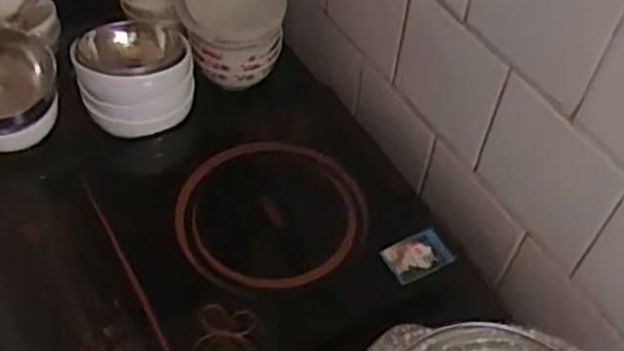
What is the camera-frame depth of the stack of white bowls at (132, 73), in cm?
81.8
